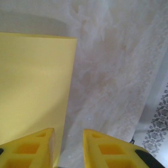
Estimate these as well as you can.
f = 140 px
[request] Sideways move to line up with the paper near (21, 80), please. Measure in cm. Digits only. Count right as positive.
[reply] -4.2
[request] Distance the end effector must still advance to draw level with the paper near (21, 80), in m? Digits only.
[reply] 0.041
